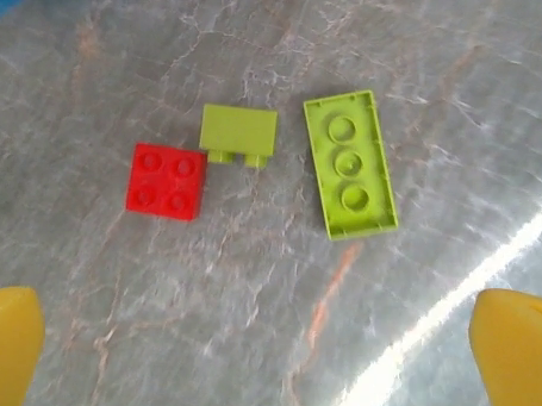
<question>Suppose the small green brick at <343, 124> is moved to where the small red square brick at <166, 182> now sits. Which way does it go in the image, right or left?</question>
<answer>Left.</answer>
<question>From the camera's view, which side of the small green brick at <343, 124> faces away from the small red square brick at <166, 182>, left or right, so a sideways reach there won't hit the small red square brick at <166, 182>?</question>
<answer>Right.</answer>
